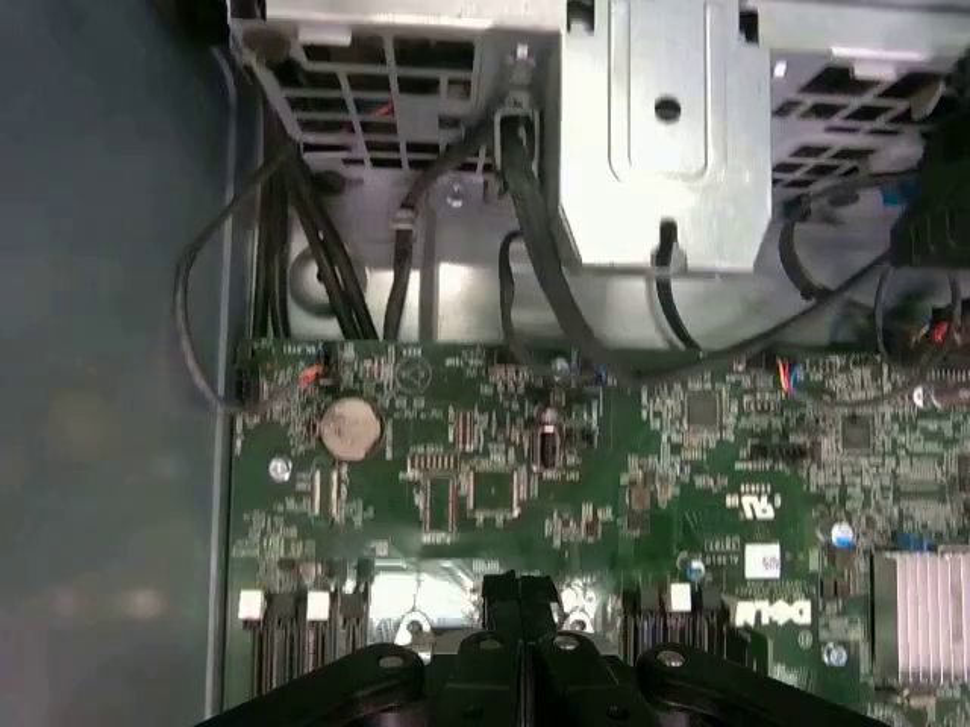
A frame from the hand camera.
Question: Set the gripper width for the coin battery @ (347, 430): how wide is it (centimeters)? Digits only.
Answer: 2.2

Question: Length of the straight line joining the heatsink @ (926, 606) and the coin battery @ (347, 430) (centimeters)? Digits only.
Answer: 21.0

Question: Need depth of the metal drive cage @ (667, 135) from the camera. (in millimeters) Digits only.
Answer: 133

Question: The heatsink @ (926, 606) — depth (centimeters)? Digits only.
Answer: 20.8

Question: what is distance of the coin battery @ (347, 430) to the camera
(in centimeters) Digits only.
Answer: 20.0

